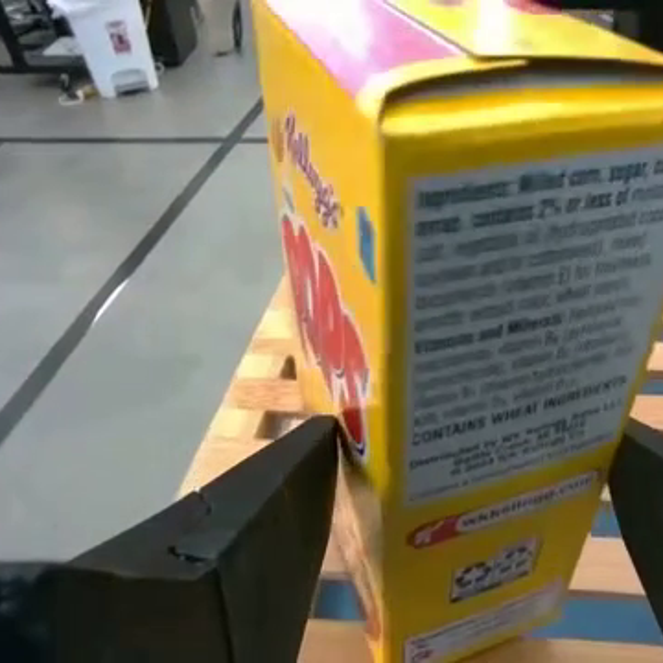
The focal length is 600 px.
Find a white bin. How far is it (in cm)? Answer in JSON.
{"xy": [116, 70], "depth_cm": 336.2}
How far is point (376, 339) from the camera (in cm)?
7.1
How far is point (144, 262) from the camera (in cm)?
213.2
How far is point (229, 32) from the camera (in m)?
4.37
